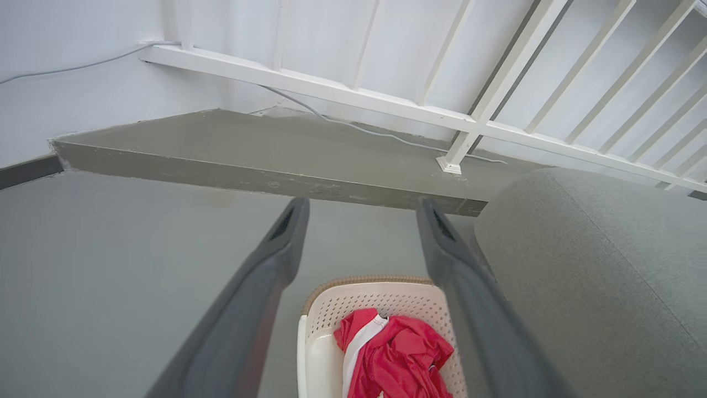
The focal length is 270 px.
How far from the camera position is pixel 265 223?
0.61 metres

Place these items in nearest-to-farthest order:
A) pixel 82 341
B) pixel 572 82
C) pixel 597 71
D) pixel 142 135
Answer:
pixel 82 341 → pixel 142 135 → pixel 572 82 → pixel 597 71

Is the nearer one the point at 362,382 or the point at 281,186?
the point at 362,382

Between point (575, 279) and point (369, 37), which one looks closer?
point (575, 279)

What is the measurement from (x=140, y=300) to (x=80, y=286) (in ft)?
0.32

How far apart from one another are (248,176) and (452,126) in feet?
1.85

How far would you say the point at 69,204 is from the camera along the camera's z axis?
1.649ft

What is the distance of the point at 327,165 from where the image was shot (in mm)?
715

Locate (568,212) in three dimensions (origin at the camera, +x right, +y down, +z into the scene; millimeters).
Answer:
(366, 38, 451)

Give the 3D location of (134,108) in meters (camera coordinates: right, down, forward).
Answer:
(-0.497, -0.186, 0.591)

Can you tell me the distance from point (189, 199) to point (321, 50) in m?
0.57

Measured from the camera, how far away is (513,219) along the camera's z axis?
0.53m

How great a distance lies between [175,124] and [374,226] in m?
0.56

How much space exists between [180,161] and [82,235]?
220mm

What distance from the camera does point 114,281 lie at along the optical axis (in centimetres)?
43.7

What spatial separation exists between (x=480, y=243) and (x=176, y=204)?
0.68 meters

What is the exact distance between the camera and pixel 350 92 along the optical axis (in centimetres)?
65.7

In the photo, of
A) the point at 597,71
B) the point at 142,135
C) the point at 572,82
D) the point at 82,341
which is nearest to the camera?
the point at 82,341

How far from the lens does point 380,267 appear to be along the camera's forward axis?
615mm

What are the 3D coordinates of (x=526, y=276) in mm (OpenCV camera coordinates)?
(312, 157, 482)

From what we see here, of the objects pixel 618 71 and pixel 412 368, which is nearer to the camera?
pixel 412 368

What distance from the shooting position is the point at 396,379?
1.265 feet

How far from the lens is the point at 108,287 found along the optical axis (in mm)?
428
